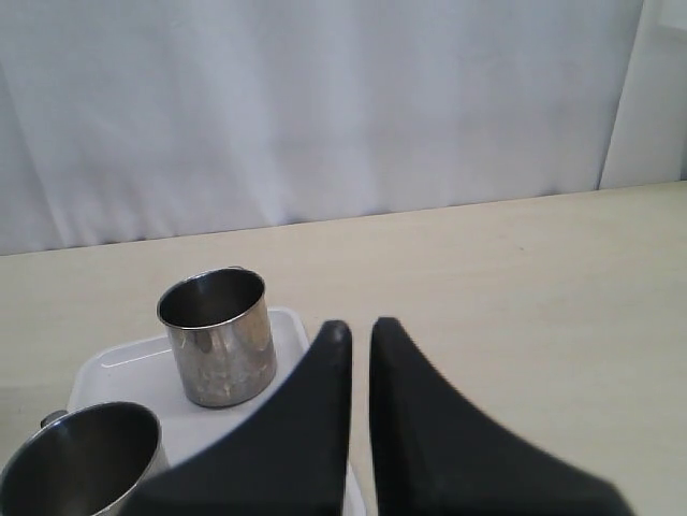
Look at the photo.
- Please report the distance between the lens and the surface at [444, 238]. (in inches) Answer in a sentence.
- From the viewpoint of this photo, the surface at [444, 238] is 26.0 inches away.
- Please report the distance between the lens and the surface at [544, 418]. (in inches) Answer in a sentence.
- From the viewpoint of this photo, the surface at [544, 418] is 15.5 inches away.
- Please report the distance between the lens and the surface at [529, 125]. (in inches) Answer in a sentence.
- From the viewpoint of this photo, the surface at [529, 125] is 26.9 inches away.
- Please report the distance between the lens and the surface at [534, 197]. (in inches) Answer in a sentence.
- From the viewpoint of this photo, the surface at [534, 197] is 29.2 inches away.
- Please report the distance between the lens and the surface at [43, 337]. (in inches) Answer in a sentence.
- From the viewpoint of this photo, the surface at [43, 337] is 21.6 inches away.
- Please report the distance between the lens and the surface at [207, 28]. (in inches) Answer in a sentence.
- From the viewpoint of this photo, the surface at [207, 28] is 23.7 inches away.
